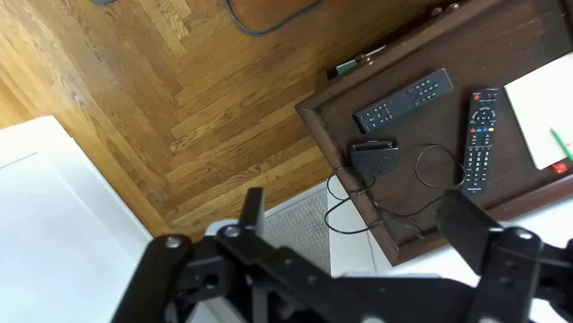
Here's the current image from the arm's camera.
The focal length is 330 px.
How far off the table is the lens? The camera is 25.2 in above the table.
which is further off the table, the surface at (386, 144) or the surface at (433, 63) Of the surface at (386, 144) and the surface at (433, 63), the surface at (386, 144) is higher.
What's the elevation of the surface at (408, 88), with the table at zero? Measured up from the table, the surface at (408, 88) is at 0.9 in.
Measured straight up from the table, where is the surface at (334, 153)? Relative to the table, the height of the surface at (334, 153) is 0.9 in.
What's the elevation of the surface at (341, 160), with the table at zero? The surface at (341, 160) is 0.7 in above the table.
